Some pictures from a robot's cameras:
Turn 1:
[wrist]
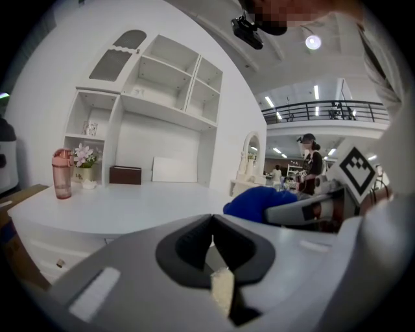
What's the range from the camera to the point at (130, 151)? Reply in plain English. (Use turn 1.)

Measured from the camera, the point at (130, 151) is 23.5 in away.

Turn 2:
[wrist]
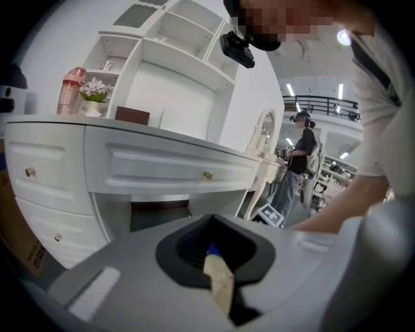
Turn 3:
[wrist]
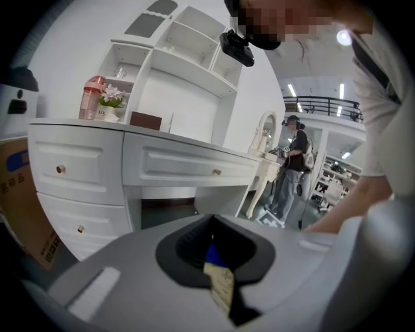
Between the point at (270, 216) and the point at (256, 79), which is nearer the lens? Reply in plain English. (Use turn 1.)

Between the point at (270, 216) and the point at (256, 79), the nearer to the camera turns out to be the point at (270, 216).

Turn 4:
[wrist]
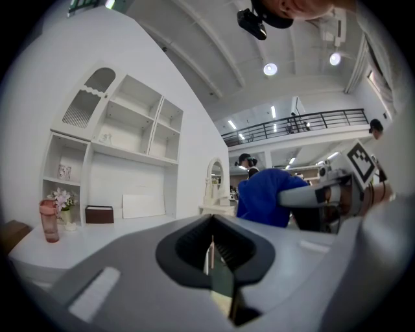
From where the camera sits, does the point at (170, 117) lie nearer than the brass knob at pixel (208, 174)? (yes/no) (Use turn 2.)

No

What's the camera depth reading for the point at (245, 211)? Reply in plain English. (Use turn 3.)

The range from the camera to the point at (245, 211) is 49.0 in.

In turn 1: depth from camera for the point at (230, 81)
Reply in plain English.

The depth of the point at (230, 81) is 45.3 in.

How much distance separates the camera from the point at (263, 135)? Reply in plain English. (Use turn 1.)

The distance from the camera to the point at (263, 135) comes out to 77.0 in.

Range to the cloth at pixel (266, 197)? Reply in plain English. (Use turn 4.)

Seen from the camera, the cloth at pixel (266, 197) lies at a depth of 5.0 in.

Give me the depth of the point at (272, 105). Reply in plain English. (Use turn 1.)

The estimated depth of the point at (272, 105) from the camera is 167.2 in.

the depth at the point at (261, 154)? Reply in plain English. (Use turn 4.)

The estimated depth of the point at (261, 154) from the camera is 171.9 in.

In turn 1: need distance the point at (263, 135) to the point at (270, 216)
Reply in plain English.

Measured point to point, the point at (263, 135) and the point at (270, 216) are 88.9 in apart.

